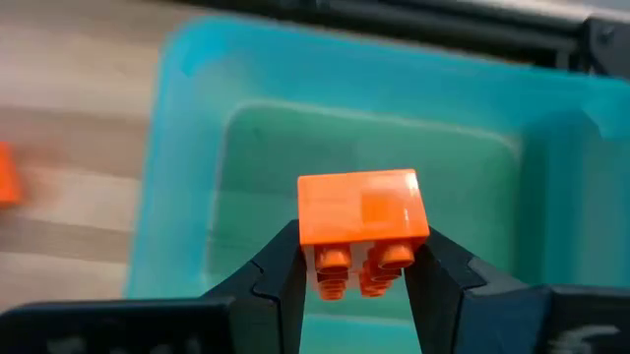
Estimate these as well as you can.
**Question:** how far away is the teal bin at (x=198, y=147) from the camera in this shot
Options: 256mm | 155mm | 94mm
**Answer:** 155mm

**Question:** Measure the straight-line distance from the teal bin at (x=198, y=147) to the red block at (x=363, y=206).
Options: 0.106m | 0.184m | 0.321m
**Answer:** 0.106m

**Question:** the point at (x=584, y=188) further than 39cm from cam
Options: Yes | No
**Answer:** No

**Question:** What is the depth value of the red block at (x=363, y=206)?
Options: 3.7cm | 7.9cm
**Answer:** 7.9cm

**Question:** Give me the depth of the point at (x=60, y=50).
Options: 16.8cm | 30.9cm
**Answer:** 16.8cm

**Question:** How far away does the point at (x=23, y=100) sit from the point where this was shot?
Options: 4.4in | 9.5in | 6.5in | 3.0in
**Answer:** 6.5in

